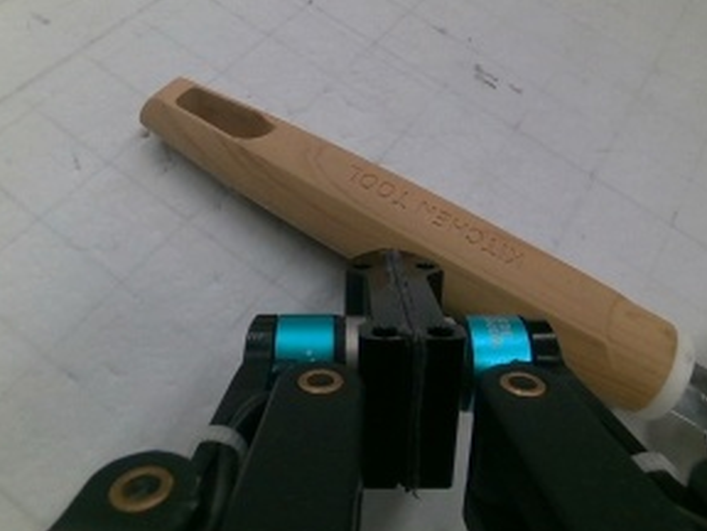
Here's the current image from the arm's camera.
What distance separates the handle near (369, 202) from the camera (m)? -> 0.105 meters or so.
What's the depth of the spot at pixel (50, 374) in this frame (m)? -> 0.096 meters from the camera.
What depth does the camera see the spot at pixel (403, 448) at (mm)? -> Estimated at 73 millimeters.
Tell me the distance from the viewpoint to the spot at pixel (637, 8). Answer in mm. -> The spot at pixel (637, 8) sits about 188 millimeters away.
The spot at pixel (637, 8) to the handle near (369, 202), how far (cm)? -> The distance is about 14.8 centimeters.
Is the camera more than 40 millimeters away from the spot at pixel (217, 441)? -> yes
